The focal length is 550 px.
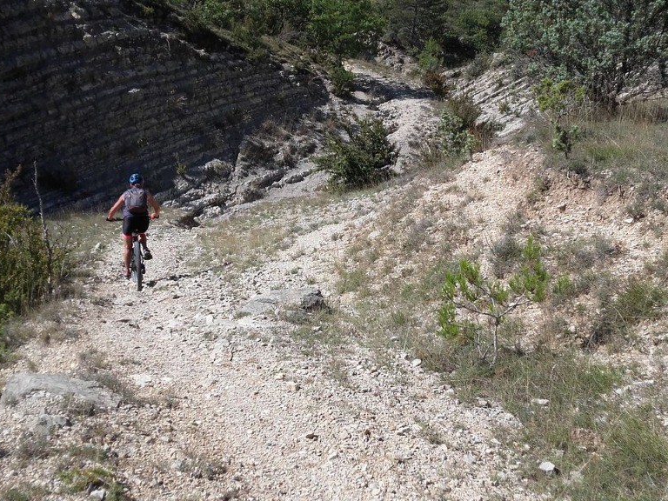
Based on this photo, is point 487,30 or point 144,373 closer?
point 144,373

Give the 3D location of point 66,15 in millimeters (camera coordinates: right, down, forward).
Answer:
(-7378, -6492, 15325)

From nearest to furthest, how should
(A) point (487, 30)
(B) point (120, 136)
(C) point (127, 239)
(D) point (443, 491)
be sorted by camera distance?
(D) point (443, 491) < (C) point (127, 239) < (B) point (120, 136) < (A) point (487, 30)

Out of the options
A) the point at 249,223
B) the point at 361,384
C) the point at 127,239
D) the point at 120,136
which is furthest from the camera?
the point at 120,136

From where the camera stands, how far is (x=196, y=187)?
1596cm

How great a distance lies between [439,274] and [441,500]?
3.51 metres

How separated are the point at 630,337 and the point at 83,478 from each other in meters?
4.48

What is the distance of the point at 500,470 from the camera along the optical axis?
386cm

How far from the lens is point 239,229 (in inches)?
485

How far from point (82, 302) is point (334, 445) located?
15.6ft

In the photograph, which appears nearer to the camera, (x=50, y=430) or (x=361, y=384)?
(x=50, y=430)

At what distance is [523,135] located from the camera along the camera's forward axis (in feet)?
28.7

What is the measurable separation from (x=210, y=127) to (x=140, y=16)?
4242mm

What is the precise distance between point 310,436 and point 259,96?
1712 cm

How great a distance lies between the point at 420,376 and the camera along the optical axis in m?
5.15

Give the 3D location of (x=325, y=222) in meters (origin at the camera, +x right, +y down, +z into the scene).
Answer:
(-0.16, -0.55, 10.87)

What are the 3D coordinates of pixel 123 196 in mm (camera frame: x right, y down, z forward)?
(-2968, -768, 7844)

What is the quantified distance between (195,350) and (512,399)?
3.20 metres

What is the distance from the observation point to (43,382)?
4.66 m

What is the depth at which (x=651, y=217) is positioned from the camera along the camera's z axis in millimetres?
5938

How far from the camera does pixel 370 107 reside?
23.7 m

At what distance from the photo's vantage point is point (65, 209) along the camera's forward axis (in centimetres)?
1337

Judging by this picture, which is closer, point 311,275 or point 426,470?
point 426,470
